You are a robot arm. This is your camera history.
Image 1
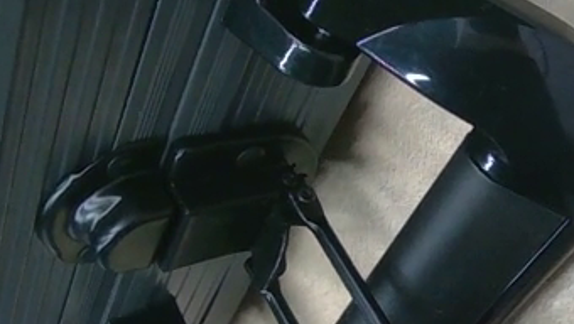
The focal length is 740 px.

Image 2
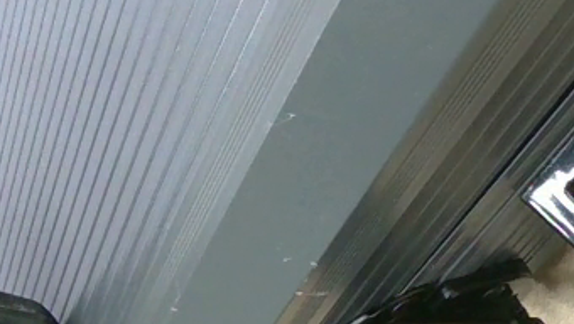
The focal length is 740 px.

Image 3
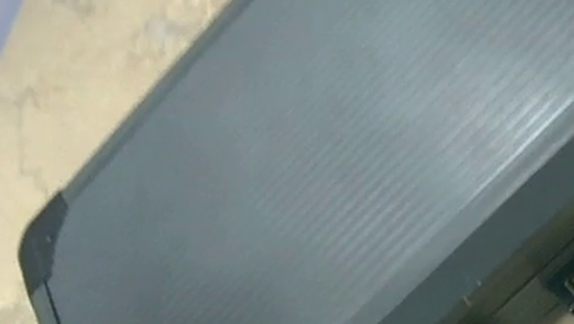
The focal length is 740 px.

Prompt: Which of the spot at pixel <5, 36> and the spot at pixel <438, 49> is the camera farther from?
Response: spot at pixel <5, 36>

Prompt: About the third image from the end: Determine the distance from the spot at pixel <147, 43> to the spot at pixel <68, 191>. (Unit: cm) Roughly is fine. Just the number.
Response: 3

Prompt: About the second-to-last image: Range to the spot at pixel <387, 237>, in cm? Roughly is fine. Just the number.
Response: 11

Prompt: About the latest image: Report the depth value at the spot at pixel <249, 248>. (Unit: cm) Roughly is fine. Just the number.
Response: 31

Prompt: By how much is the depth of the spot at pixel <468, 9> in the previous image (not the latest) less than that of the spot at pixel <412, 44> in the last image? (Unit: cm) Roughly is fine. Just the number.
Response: 21

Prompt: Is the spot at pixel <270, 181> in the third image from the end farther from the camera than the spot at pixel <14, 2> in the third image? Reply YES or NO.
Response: NO

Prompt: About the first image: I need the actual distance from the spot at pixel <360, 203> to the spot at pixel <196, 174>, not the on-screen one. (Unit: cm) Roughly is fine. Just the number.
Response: 5

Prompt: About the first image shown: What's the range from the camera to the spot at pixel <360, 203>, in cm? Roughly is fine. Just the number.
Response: 18

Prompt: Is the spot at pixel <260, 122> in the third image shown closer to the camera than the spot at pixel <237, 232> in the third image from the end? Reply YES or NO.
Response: NO

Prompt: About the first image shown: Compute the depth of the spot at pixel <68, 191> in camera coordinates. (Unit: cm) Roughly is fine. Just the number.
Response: 13

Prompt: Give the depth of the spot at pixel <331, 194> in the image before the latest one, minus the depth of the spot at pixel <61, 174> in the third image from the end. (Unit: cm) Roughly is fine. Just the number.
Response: -3

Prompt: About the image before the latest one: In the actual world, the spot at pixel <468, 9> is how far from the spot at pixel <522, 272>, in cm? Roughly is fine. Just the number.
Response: 9

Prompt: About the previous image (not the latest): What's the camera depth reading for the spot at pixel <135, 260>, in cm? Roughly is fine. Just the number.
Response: 14

